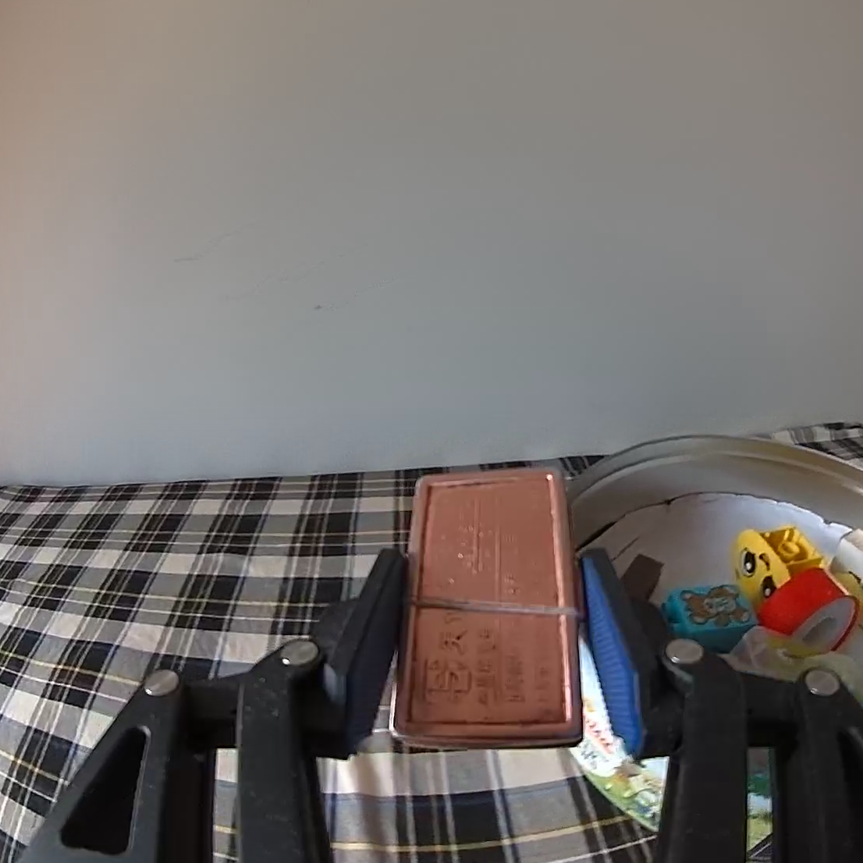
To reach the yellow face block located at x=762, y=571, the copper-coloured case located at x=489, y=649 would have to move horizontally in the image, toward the right.
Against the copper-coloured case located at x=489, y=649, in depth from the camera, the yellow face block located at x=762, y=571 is farther.
